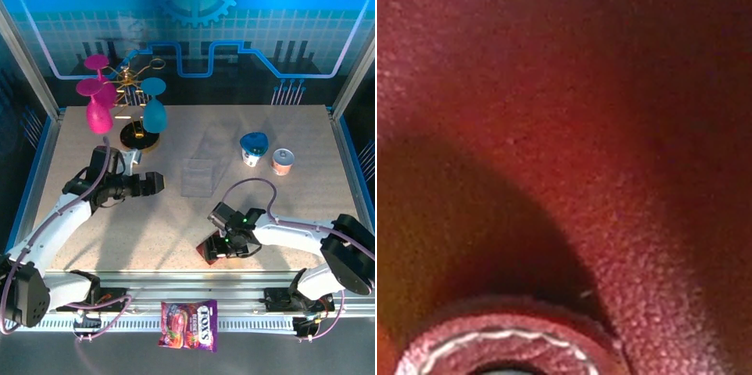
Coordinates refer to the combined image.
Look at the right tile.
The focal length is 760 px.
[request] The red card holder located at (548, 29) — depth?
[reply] 5.9 cm.
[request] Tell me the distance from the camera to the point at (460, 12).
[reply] 6.0 cm.
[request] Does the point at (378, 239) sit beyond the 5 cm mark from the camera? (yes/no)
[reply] Yes.
